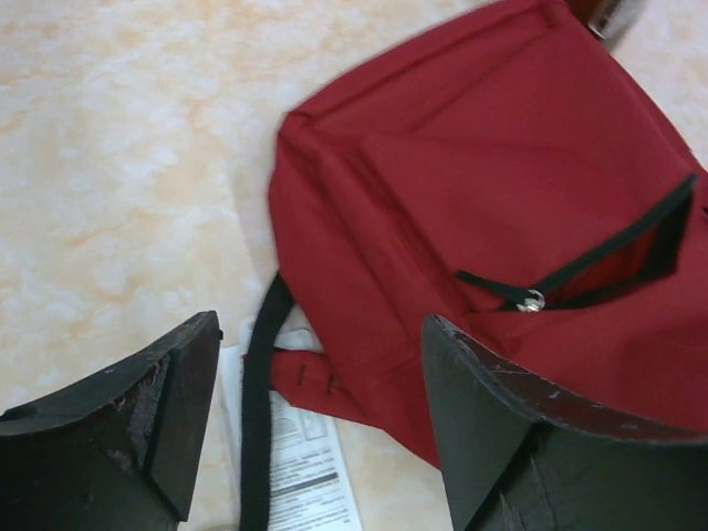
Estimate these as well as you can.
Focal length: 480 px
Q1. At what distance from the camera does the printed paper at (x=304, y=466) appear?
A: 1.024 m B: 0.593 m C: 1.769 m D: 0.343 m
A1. D

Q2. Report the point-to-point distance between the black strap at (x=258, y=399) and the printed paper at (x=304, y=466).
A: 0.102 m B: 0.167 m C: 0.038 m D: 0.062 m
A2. D

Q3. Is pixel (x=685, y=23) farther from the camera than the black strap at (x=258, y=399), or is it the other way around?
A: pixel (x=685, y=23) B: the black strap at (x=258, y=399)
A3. A

